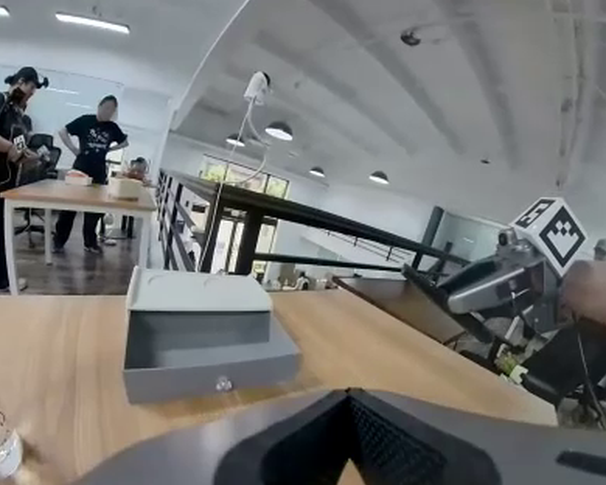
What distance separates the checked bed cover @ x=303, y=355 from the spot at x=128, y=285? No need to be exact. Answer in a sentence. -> I don't see the checked bed cover anywhere in the frame.
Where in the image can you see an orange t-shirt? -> I don't see any orange t-shirt in this image.
Which of these two is further from the camera: the drawer, the spot at x=474, y=174? Answer in a sentence. -> From the camera's viewpoint, the farther of the drawer and the spot at x=474, y=174 is the spot at x=474, y=174.
